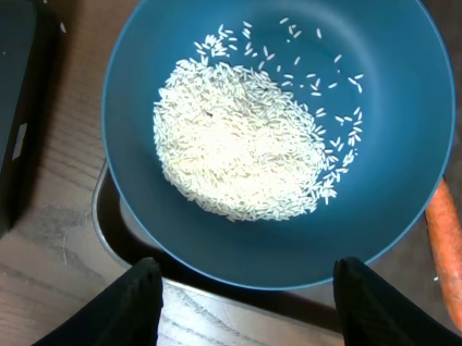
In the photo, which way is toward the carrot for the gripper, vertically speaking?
Down.
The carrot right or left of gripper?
Right.
